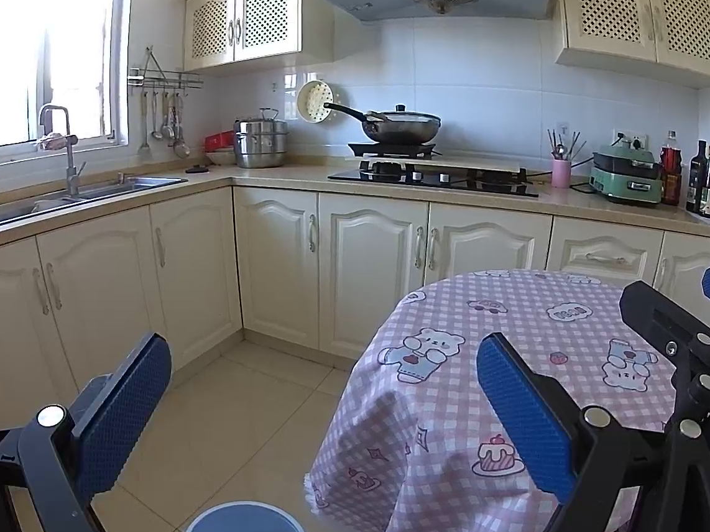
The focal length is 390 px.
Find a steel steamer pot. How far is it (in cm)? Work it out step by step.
Location: (260, 142)
Edges: (233, 139), (286, 136)
Span in pixels = √((286 - 233)² + (139 - 136)²) = 53 px
True span ≈ 26.3 cm
Distance = focal length × true span / span in pixels = 390 × 26.3 / 53 = 193.5 cm
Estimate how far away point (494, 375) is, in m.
0.10
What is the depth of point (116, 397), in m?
0.08
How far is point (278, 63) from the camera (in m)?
1.82
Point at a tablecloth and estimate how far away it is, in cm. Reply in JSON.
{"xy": [447, 384], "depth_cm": 39.1}
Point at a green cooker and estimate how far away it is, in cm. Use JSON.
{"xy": [624, 179], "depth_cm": 96.3}
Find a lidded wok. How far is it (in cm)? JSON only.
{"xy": [400, 127], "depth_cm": 139.0}
